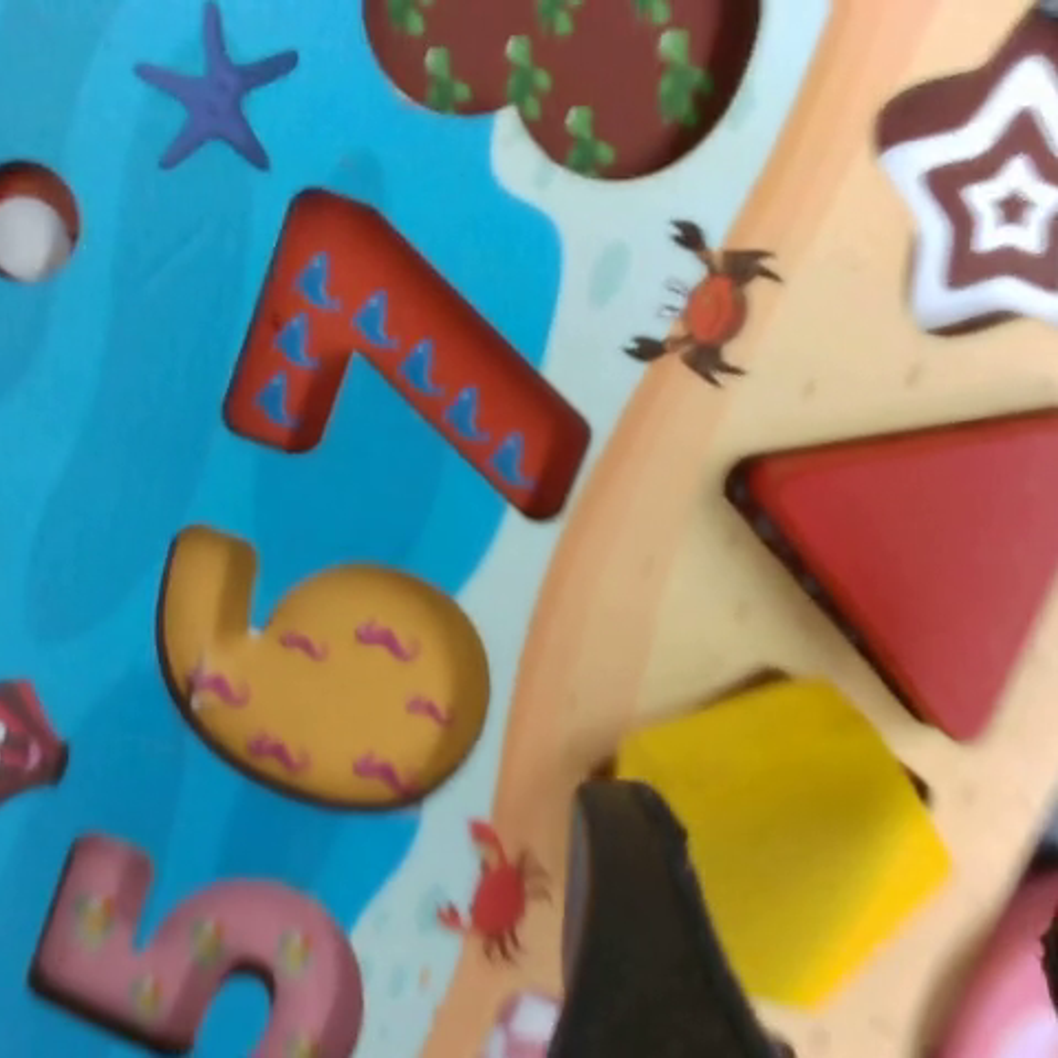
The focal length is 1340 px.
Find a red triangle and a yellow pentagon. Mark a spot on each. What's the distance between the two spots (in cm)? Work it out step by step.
Red triangle: pixel (926, 554), depth: about 13.6 cm
Yellow pentagon: pixel (783, 834), depth: about 13.0 cm
Difference across the image: about 3.1 cm
Depth difference = 13.6 - 13.0 = 0.6 cm
Straight-line distance = sqrt(difference across the image^2 + depth difference^2) = sqrt(3.1^2 + 0.6^2) = 3.2 cm
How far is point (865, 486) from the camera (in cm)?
13.5
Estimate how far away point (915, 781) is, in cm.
14.3
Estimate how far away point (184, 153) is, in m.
0.138
